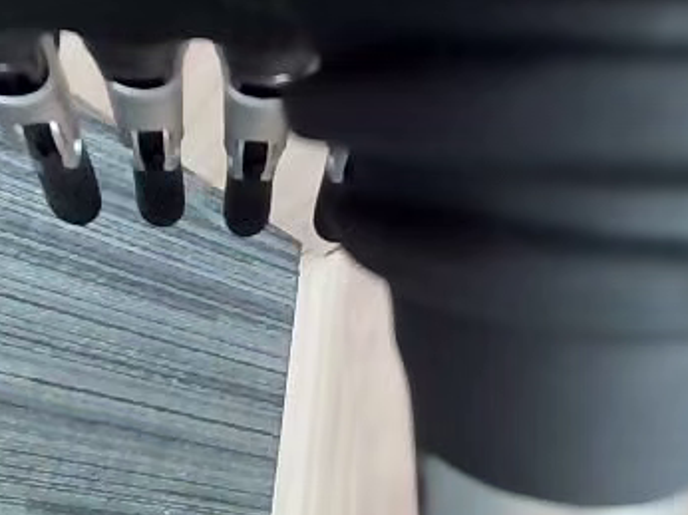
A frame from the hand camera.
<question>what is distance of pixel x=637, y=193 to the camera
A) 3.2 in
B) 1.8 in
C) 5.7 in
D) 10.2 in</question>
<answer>B)</answer>
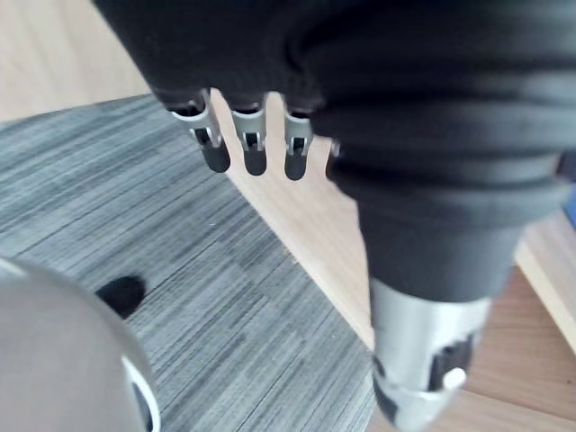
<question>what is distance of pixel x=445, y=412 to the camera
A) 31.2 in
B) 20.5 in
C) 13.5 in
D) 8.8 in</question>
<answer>B)</answer>
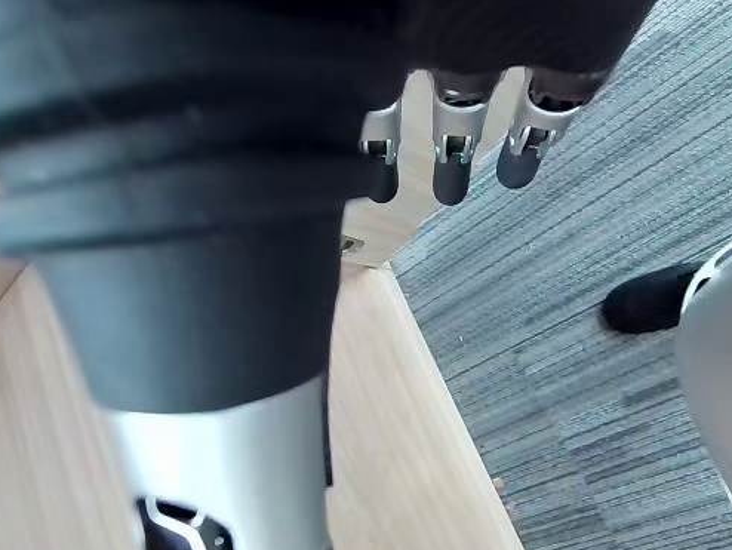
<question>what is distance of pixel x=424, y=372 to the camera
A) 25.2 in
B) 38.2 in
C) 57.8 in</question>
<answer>A)</answer>
